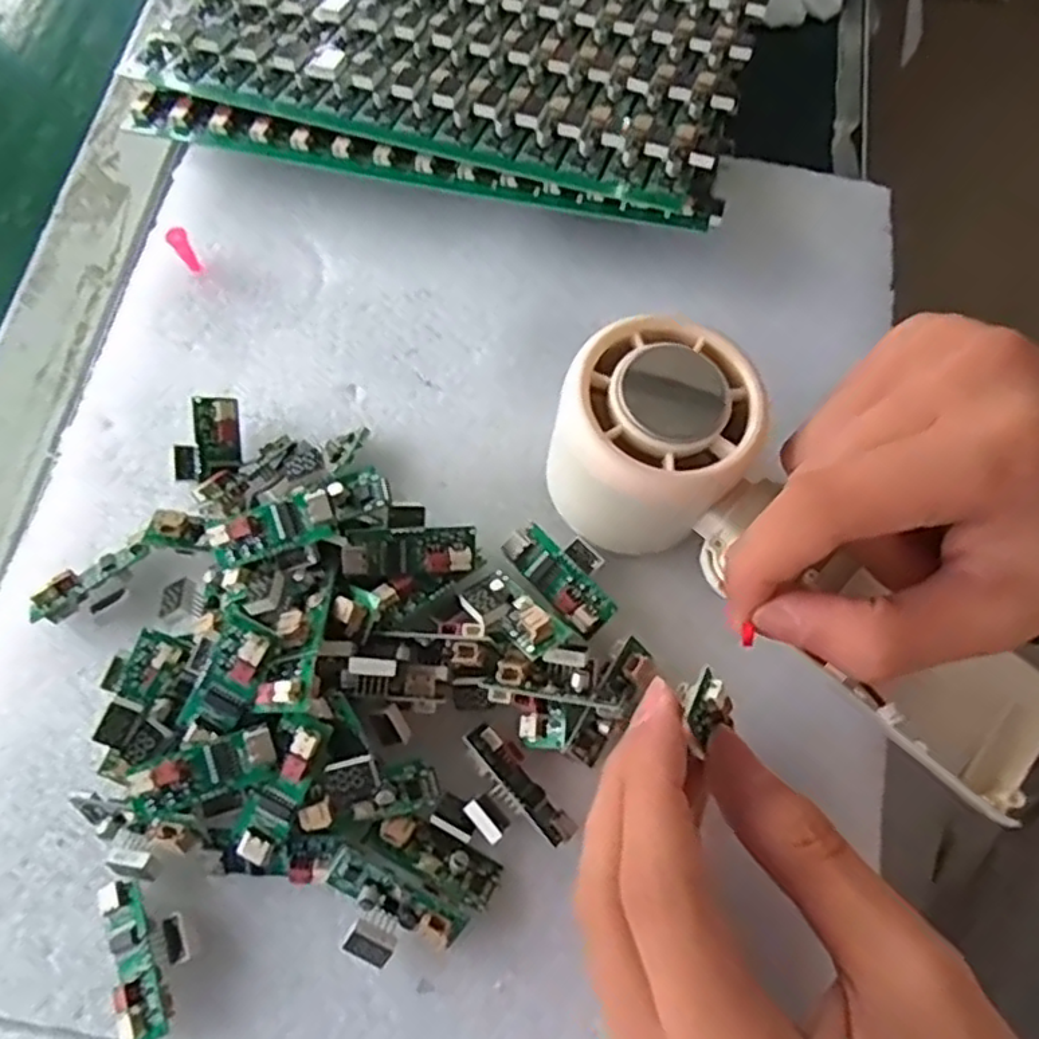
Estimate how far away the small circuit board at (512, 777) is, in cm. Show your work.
Endpoints: (473, 730), (559, 845)
Physical size ≈ 4.0 cm
Apparent size = √((559 − 473)² + (845 − 730)²) = 144 px
Focal length ≈ 790 px
Depth = focal length × physical size ÷ apparent size = 790 × 4.0 ÷ 144 = 21.9 cm
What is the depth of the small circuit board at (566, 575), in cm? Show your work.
Endpoints: (517, 531), (603, 626)
Physical size ≈ 4.0 cm
Apparent size = √((603 − 517)² + (626 − 531)²) = 128 px
Depth = focal length × physical size ÷ apparent size = 790 × 4.0 ÷ 128 = 24.7 cm
